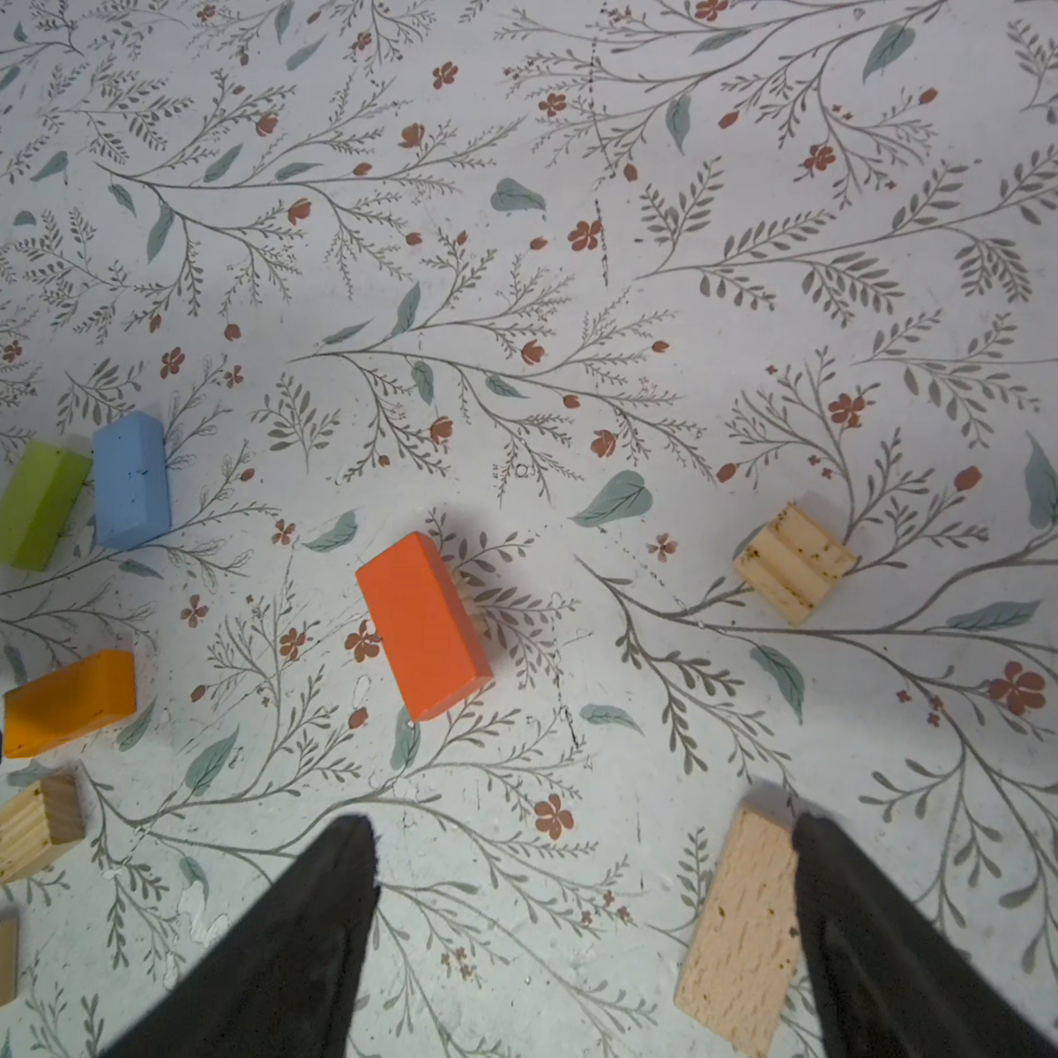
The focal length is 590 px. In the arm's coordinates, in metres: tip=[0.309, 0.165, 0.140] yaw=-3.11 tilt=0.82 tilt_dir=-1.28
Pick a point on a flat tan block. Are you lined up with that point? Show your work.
Flat tan block: pixel (742, 927)
Going straight down, the gripper lands at: (674, 782)
Offset right in the picture ≈ 0.021 m
Offset up in the picture ≈ -0.038 m
Picture right, in the arm's axes = (cos(yaw), sin(yaw)) = (cos(-3.11), sin(-3.11)) = (-1.000, -0.032)
Picture up, in the arm's axes = (-sin(yaw), cos(yaw)) = (0.032, -1.000)
Move = offset right × picture right + offset up × picture up = 0.021 × (-1.000, -0.032) + (-0.038) × (0.032, -1.000) = (-0.022, 0.037) m
New position = tip + move = (0.309, 0.165) + (-0.022, 0.037) = (0.287, 0.202) m
Length of the move = √((-0.022)² + 0.037²) = 0.043 m
Lined up (within 0.02 m)? 0.043 ≥ 0.02, so no
